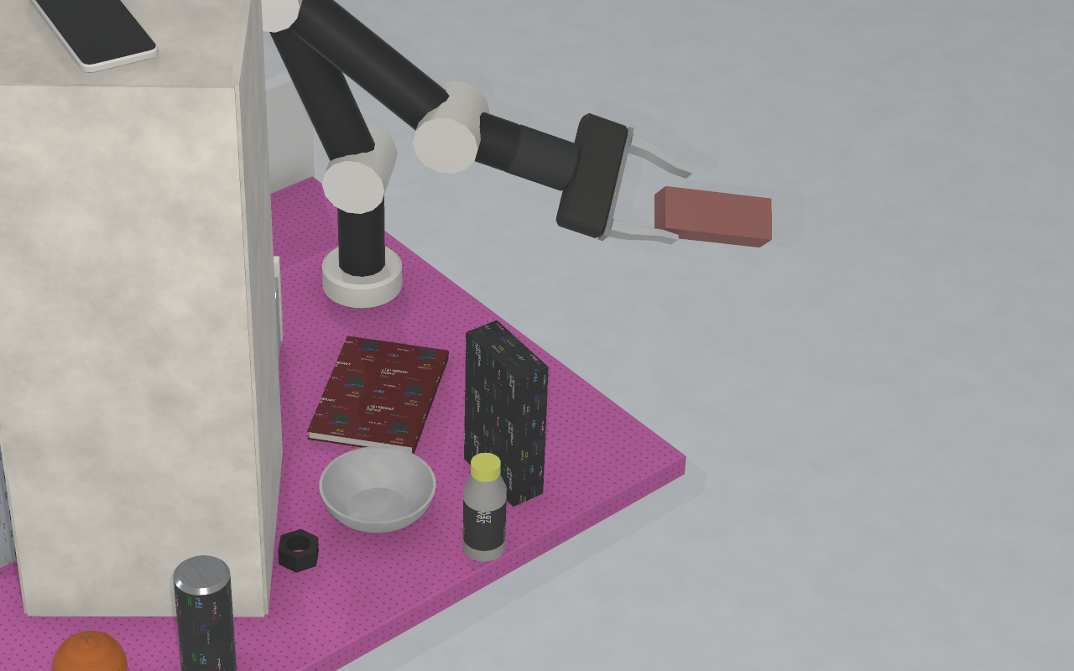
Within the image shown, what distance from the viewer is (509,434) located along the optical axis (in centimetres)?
244.3

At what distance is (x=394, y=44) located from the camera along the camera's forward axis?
5055mm

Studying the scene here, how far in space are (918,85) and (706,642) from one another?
1.746m

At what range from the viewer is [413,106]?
255.9 cm

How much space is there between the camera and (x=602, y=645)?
365.5 centimetres

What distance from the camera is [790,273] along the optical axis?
4440mm

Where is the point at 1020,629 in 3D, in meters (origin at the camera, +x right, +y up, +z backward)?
(0.760, -0.462, -3.710)

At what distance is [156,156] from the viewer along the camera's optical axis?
2015 millimetres

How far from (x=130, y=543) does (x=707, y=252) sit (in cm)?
233.8

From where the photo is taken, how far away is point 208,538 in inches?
90.05

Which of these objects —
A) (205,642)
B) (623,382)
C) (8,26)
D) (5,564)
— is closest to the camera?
(8,26)

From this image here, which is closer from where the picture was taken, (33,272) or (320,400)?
(33,272)

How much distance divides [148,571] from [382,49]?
24.84 inches

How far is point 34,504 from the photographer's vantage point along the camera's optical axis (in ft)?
7.398

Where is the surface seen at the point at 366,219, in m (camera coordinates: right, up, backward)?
(-0.195, 0.133, -2.702)

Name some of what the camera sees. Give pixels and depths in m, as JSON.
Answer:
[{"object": "nut", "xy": [298, 543], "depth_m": 2.428}, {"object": "box", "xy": [506, 408], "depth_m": 2.429}]

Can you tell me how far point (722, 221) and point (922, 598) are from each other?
1301 millimetres

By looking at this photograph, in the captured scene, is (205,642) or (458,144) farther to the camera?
(458,144)
